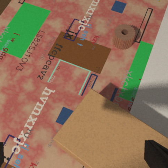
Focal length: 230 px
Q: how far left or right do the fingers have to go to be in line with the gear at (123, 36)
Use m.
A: 0.068 m to the right
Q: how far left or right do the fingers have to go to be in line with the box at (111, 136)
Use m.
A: 0.038 m to the right
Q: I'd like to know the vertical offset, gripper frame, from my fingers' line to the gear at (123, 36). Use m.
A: 0.071 m up
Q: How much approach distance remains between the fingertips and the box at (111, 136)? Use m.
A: 0.103 m
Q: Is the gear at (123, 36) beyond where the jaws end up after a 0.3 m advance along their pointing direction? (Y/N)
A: N
